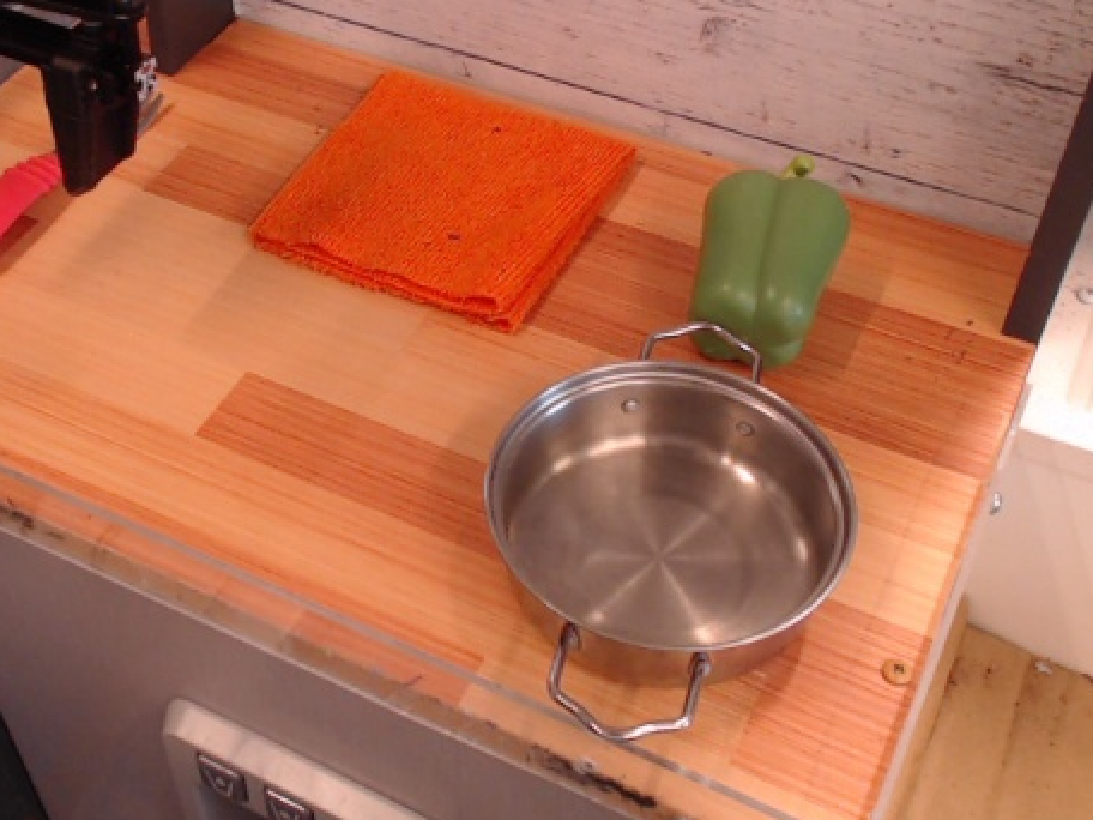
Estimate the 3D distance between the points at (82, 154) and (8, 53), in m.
0.04
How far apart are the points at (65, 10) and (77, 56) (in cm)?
1.3
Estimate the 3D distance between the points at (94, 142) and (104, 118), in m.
0.008
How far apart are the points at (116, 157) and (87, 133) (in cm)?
3.1
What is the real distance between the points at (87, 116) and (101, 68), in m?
0.01
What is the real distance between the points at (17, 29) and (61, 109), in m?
0.03
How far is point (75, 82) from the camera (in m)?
0.41
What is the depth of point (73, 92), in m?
0.41
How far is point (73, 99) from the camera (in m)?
0.42
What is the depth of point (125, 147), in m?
0.46
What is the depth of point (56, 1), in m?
0.40
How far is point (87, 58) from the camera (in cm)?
41.0
